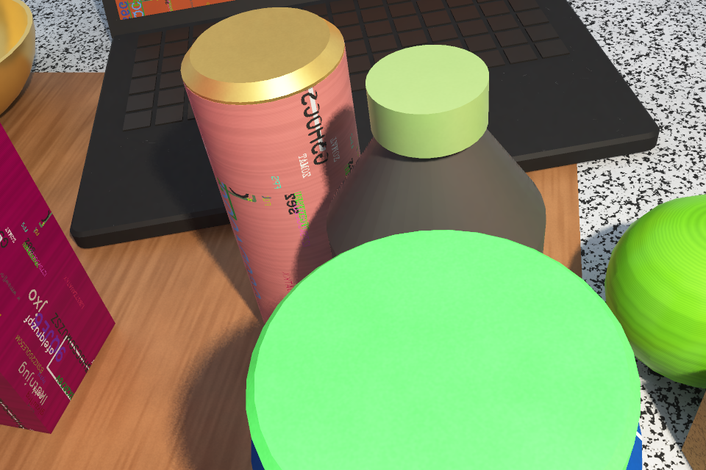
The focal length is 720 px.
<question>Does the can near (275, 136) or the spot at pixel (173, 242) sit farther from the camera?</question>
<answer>The spot at pixel (173, 242), it's more distant.</answer>
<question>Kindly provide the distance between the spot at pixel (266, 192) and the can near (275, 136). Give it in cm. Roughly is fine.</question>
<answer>Somewhere around 2 centimetres.</answer>
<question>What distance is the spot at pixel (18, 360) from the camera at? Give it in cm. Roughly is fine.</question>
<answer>The spot at pixel (18, 360) sits about 27 centimetres away.</answer>
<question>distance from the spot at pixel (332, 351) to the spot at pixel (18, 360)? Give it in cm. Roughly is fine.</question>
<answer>About 18 centimetres apart.</answer>
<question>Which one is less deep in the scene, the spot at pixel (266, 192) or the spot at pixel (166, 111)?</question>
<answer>The spot at pixel (266, 192) is closer.</answer>
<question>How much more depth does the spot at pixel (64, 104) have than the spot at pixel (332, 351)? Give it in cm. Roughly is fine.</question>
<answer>Around 33 centimetres, I think.</answer>
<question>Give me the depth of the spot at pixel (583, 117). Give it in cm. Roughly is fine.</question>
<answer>It's roughly 38 centimetres from the lens.</answer>
